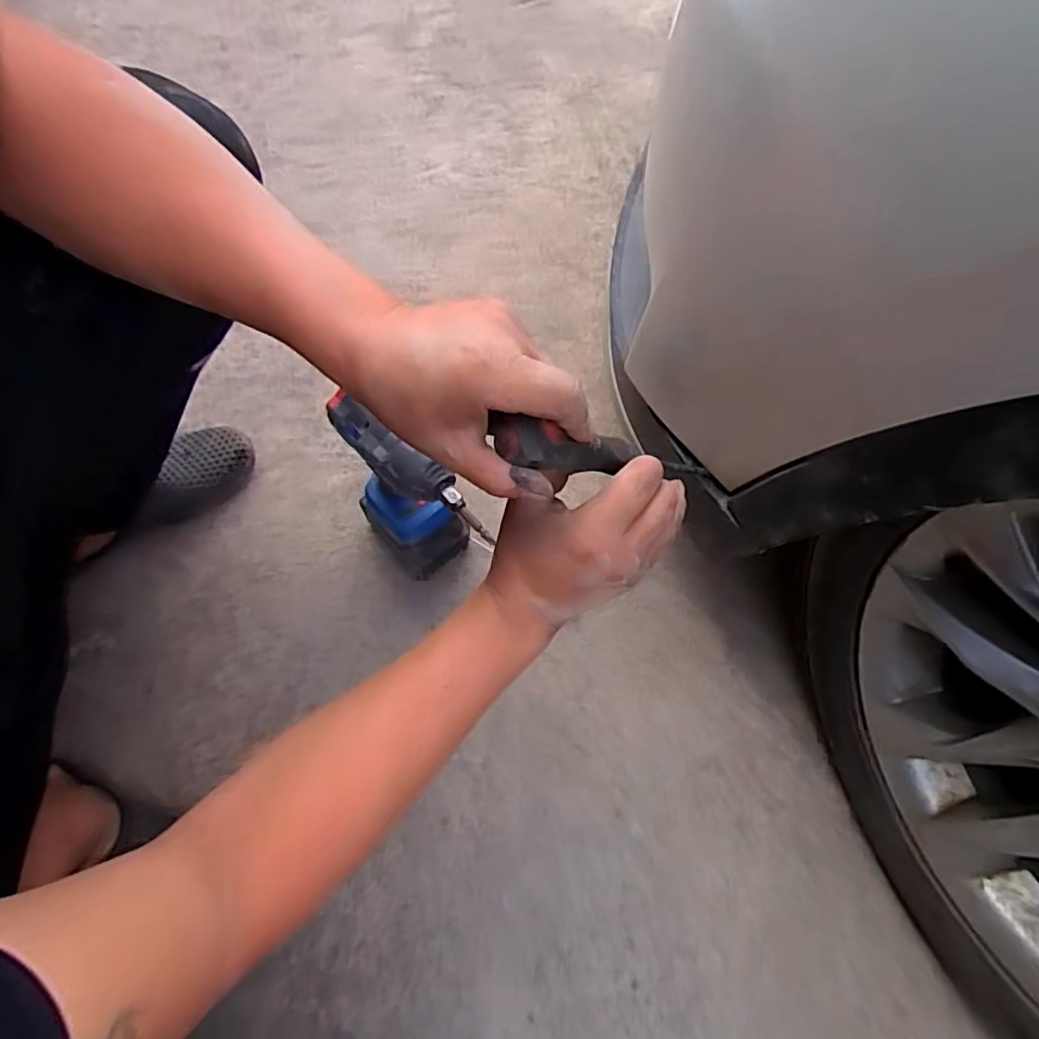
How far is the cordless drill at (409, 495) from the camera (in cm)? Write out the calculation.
Opposite edges: (339, 389), (448, 562)
True size: about 21.4 cm
Apparent size = sqrt((448 - 339)^2 + (562 - 389)^2) = 204 px
Focal length: about 610 px
Distance from the camera = focal length * true size / apparent size = 610 * 21.4 / 204 = 64.0 cm
